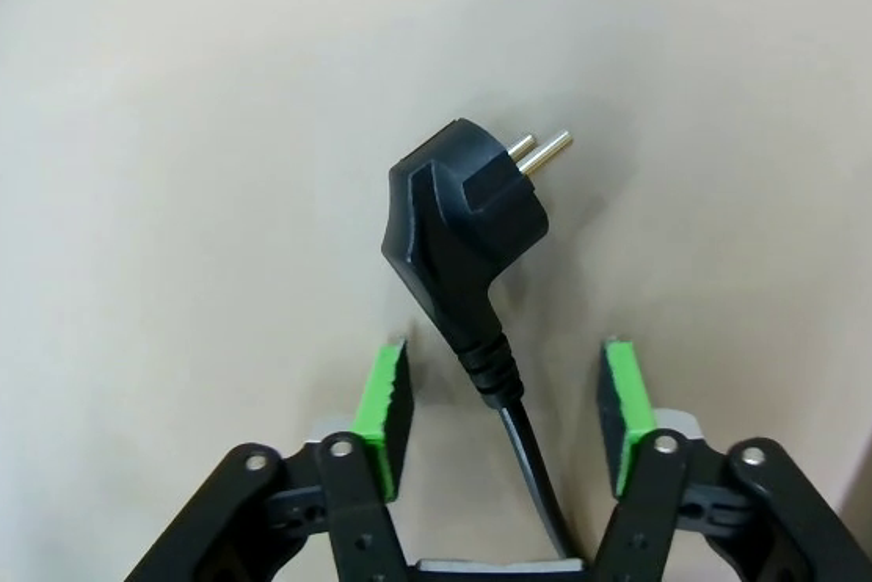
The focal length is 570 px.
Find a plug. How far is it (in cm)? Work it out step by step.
Position in the image: (460, 206)
Opposite edges: (420, 305), (546, 217)
Size in the image = sqrt((546 - 420)^2 + (305 - 217)^2) = 154 px
Physical size: about 3.6 cm
Depth = focal length * physical size / size in the image = 570 * 3.6 / 154 = 13.3 cm
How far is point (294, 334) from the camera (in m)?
0.164
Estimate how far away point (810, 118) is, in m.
0.150
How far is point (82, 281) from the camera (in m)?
0.169
